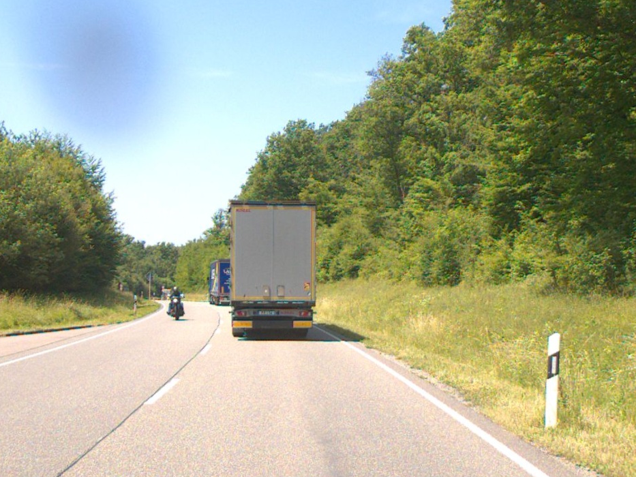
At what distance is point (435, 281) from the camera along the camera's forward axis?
58.9 meters

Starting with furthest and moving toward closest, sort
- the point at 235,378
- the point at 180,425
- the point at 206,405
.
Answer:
the point at 235,378 > the point at 206,405 > the point at 180,425

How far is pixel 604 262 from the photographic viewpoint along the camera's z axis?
31925 mm

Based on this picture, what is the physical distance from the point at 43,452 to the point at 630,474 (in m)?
5.29

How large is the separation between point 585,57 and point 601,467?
27.9 meters

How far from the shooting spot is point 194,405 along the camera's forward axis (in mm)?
14556

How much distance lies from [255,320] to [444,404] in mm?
18247

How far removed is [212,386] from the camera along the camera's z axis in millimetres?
17441

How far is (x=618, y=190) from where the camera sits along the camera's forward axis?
33539mm

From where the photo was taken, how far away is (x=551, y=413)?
12360 millimetres

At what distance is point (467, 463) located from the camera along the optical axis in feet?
32.3

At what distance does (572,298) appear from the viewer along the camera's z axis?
108ft

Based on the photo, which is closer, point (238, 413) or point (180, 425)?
point (180, 425)

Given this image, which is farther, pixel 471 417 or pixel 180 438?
pixel 471 417

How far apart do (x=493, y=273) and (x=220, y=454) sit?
3688cm

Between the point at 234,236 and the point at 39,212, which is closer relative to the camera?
the point at 234,236

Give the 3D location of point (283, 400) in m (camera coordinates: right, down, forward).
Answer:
(-0.49, 2.16, 15.30)

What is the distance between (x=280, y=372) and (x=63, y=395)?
203 inches

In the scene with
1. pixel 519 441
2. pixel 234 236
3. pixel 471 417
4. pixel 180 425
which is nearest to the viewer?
pixel 519 441

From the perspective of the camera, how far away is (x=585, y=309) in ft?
100

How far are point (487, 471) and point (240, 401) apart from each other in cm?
618

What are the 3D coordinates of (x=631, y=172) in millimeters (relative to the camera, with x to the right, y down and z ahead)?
(9939, -2006, 35205)

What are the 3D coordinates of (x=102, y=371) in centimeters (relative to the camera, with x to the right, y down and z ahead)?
(-405, 237, 2055)
